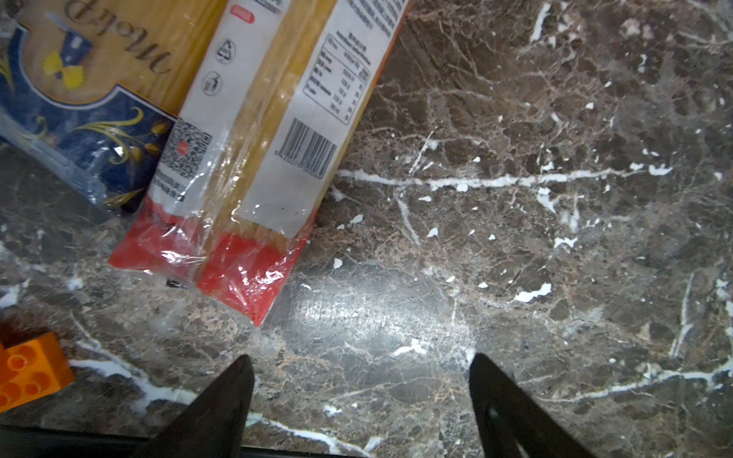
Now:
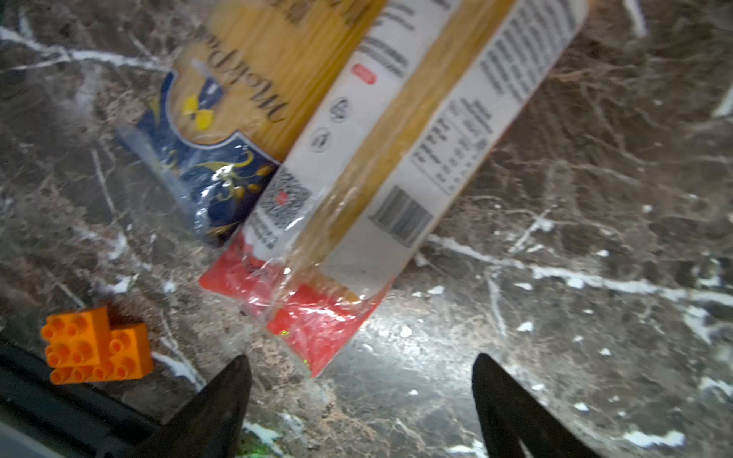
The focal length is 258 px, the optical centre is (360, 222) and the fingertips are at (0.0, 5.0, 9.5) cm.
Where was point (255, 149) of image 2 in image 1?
[144, 104]
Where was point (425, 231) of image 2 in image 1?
[332, 161]
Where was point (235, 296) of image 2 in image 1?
[155, 263]
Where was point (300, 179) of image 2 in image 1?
[198, 126]
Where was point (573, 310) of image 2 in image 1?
[464, 209]
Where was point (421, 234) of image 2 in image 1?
[330, 165]
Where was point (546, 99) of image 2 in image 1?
[415, 38]
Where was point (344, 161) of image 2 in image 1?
[239, 100]
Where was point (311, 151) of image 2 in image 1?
[204, 96]
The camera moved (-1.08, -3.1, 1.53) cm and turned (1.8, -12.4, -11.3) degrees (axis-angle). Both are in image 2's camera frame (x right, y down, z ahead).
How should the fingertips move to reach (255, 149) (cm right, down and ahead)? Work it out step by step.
Same point in image 1: (144, 104)
Lens distortion: small
Corrected for the turn = (144, 104) rotated by (-1.8, 12.4, 11.3) degrees = (249, 99)
Parallax in y = 99 - 149 = -50 px
Pixels from centre = 99 - 222 = -123 px
Depth = (focal length * move down - pixels from centre * move ahead) / parallax = (258 * (-3.1) - (-123) * 1.53) / (-50) = (-799.8 - (-188.19)) / (-50) = -611.61 / (-50) = 12.2 cm
Right of the camera ≈ -4.9 cm
Down from the camera ≈ -3.2 cm
Offset = (right, down, depth) - fingertips = (-4.9, -3.2, 12.2) - (0.0, 5.0, 9.5) = (-4.9, -8.2, 2.7) cm
Would closing now pinch that exact spot? no
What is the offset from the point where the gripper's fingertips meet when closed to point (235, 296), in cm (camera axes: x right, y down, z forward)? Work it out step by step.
Same point in image 1: (155, 263)
Lens distortion: small
Corrected for the turn = (155, 263) rotated by (-1.8, 12.4, 11.3) degrees = (229, 235)
Parallax in y = 235 - 296 = -61 px
Pixels from centre = 235 - 222 = 13 px
Depth = (focal length * move down - pixels from centre * move ahead) / parallax = (258 * (-3.1) - 13 * 1.53) / (-61) = (-799.8 - 19.89) / (-61) = -819.69 / (-61) = 13.4 cm
Right of the camera ≈ -6.5 cm
Down from the camera ≈ 3.6 cm
Offset = (right, down, depth) - fingertips = (-6.5, 3.6, 13.4) - (0.0, 5.0, 9.5) = (-6.5, -1.4, 3.9) cm
Would closing now pinch that exact spot? no
